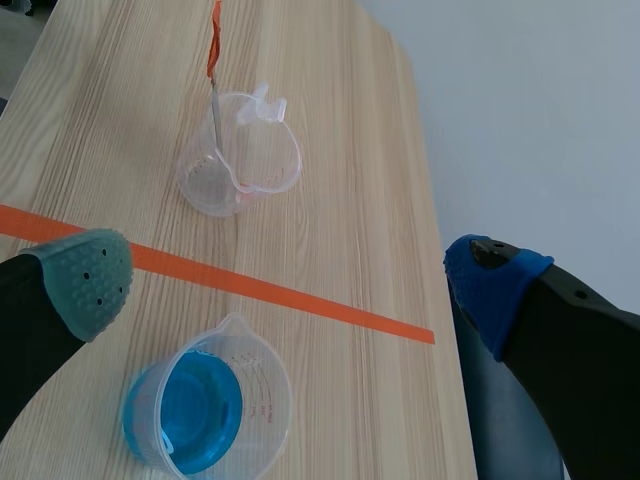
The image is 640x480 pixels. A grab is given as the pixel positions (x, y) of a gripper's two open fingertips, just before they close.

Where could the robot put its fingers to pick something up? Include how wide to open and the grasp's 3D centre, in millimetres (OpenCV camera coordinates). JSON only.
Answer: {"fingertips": [[174, 116], [223, 135]], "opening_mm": 44, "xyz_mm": [-106, -94, 327]}

